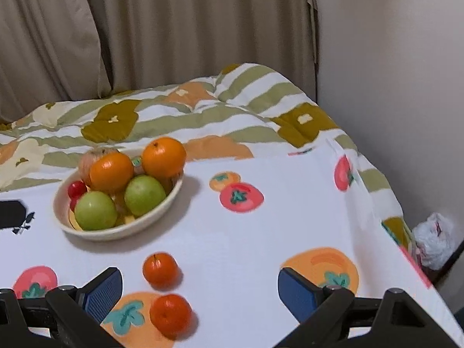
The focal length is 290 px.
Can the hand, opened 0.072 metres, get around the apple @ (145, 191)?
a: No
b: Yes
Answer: b
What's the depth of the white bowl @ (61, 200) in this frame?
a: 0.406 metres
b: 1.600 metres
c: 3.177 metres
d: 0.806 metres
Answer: a
